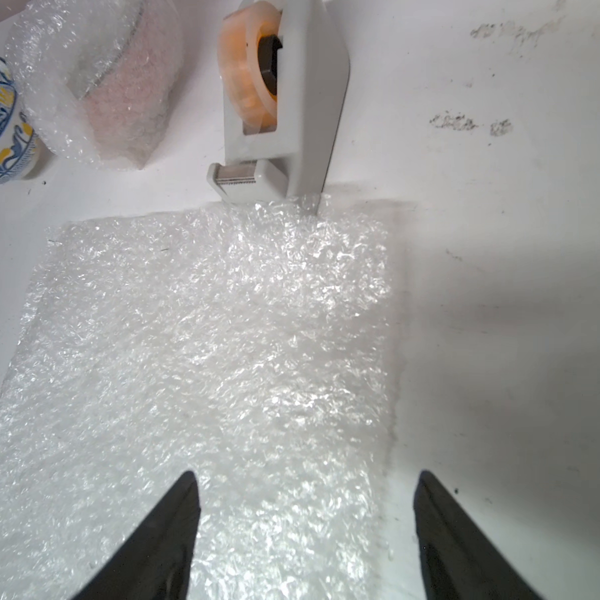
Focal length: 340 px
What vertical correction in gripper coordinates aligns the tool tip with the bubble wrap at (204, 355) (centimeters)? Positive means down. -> 3.0
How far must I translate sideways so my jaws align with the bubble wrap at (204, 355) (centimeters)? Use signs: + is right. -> -6.2
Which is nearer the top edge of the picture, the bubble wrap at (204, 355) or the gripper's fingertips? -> the bubble wrap at (204, 355)
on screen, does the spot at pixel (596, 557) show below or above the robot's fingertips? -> below
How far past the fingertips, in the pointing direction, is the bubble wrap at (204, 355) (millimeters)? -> 102
